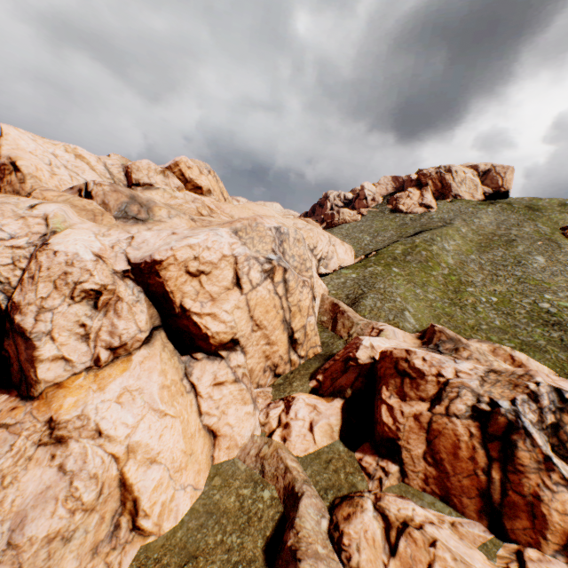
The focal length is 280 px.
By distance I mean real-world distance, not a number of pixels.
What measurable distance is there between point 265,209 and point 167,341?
31485 mm

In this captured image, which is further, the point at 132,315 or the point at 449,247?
the point at 449,247

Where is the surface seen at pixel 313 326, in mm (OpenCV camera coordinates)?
(3255, 4615, 31094)

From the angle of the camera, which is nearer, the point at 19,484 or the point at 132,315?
the point at 19,484

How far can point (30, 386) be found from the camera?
698 inches

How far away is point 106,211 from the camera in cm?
2814

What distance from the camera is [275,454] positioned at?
1927cm

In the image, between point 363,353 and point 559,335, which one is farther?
point 559,335

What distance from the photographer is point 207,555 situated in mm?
14133

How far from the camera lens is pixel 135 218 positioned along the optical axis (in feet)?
93.0

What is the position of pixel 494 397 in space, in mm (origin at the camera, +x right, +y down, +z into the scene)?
(13035, 6998, 17562)

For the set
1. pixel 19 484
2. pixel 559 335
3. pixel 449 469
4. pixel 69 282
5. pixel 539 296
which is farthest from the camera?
pixel 539 296

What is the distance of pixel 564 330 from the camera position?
3406 cm

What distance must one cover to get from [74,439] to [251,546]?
10.8 m

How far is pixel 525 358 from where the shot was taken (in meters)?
27.5

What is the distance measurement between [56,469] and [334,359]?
21.6m

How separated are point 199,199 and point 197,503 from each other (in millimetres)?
33543

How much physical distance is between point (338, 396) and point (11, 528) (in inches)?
788

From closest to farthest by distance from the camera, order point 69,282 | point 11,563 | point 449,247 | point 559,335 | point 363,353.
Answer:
point 11,563
point 69,282
point 363,353
point 559,335
point 449,247

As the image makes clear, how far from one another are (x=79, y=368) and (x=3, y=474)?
609cm

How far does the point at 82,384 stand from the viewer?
701 inches

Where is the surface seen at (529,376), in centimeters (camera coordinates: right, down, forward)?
(1572, 594, 1819)

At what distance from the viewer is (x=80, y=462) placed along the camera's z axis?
14.5 meters
